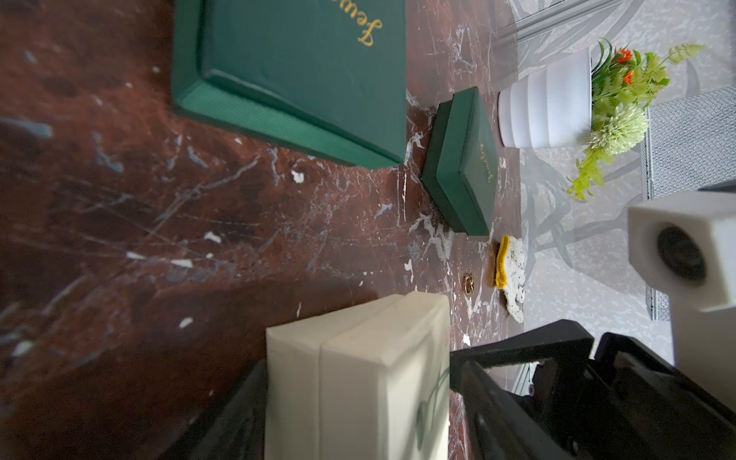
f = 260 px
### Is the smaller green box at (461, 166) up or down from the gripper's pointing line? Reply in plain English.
In the end effector's frame, pointing straight at the smaller green box at (461, 166) requires the gripper to move up.

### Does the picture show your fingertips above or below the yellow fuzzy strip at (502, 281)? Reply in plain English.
The fingertips appear below the yellow fuzzy strip at (502, 281) in the picture.

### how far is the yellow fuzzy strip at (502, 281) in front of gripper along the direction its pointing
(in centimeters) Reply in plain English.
Along where the gripper points, the separation between its tips and the yellow fuzzy strip at (502, 281) is 25.0 cm.

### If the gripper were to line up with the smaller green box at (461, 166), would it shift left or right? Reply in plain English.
The smaller green box at (461, 166) lies to the gripper's right.

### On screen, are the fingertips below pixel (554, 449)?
No.

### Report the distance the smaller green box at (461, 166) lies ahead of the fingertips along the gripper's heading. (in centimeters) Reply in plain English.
Along where the gripper points, the separation between its tips and the smaller green box at (461, 166) is 11.6 cm.

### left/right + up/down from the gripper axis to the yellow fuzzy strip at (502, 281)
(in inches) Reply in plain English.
In the tool frame, pointing the fingers straight at the yellow fuzzy strip at (502, 281) calls for a shift of 8.0 in to the right and 6.0 in down.

